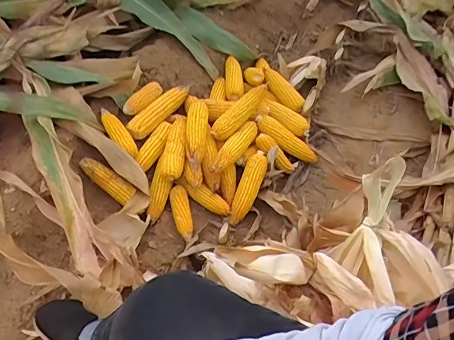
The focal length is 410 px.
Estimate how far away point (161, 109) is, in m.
1.095
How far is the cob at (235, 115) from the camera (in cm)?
111.2
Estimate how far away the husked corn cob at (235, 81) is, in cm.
128.0
